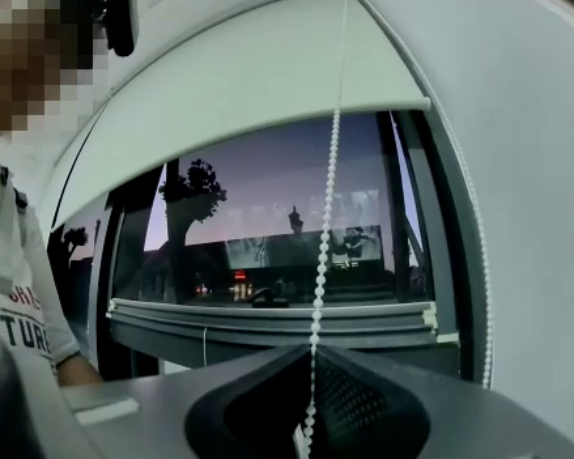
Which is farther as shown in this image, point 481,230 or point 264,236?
point 264,236

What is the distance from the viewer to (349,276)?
0.30 metres

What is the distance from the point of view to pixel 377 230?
30.4 centimetres

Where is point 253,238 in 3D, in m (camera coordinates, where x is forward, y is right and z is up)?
(0.389, -0.067, -0.018)

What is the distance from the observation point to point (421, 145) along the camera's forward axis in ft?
0.94

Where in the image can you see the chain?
(323, 222)

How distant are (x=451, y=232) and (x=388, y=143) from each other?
0.21m

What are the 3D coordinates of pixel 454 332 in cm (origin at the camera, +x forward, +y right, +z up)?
(19.0, 22.9, -14.1)

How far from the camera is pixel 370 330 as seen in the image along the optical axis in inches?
9.48

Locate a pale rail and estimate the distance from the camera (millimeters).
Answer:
(273, 309), 310 millimeters

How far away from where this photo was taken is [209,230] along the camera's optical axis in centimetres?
43.5

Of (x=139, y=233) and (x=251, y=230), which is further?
(x=139, y=233)

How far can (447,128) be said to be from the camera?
0.816 feet

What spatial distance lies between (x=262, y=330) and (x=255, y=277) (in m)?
0.10

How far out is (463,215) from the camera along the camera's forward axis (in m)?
0.21

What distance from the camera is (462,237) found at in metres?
0.20

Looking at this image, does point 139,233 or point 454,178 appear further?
point 139,233

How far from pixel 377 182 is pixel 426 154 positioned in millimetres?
101

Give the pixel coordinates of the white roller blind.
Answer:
(234, 77)

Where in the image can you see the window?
[273,247]

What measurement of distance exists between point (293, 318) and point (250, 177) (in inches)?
12.27
